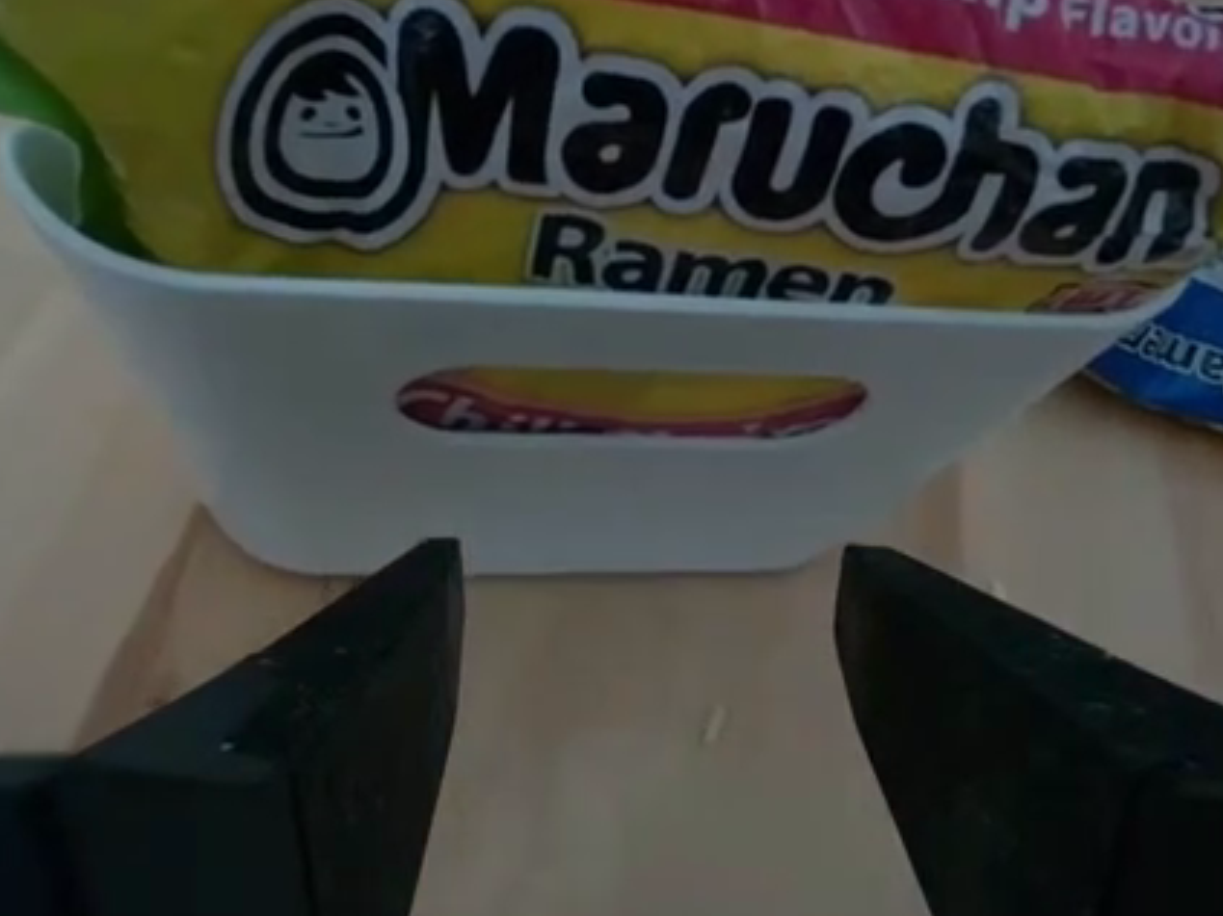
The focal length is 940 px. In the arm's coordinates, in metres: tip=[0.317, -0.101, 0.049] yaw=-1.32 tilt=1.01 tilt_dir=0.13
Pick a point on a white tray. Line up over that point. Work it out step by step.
White tray: at (594, 460)
Spot straight below the gripper: (572, 745)
Error right in the image ≈ -0.006 m (as if seen from straight overhead; perspective puts the point's pixel right of the landing spot)
Error up in the image ≈ 0.020 m
Image right, in the arm's axes = (cos(yaw), sin(yaw)) = (cos(-1.32), sin(-1.32)) = (0.248, -0.969)
Image up, in the arm's axes = (-sin(yaw), cos(yaw)) = (0.969, 0.248)
Move = error right × image right + error up × image up = -0.006 × (0.248, -0.969) + 0.020 × (0.969, 0.248) = (0.018, 0.011) m
Target = tip + move = (0.317, -0.101) + (0.018, 0.011) = (0.335, -0.090) m
Length of the move = √(0.018² + 0.011²) = 0.021 m
Lined up before the move (within 0.02 m)? 0.021 ≥ 0.02, so no
